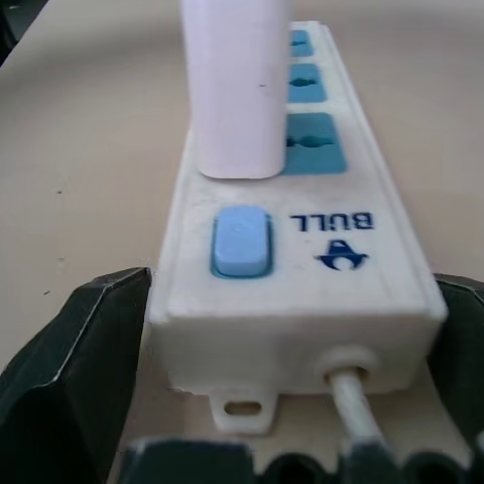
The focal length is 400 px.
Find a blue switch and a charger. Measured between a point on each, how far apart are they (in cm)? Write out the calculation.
Blue switch: at (240, 243), depth ≈ 8.3 cm
Charger: at (234, 91), depth ≈ 8.9 cm
Difference in the image plane ≈ 3.4 cm
Depth difference = 8.9 - 8.3 = 0.6 cm
Straight-line distance = √(difference in the image plane² + depth difference²) = √(3.4² + 0.6²) = 3.5 cm
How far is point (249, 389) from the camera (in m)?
0.086
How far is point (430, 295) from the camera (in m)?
0.074
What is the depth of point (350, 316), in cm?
7.3
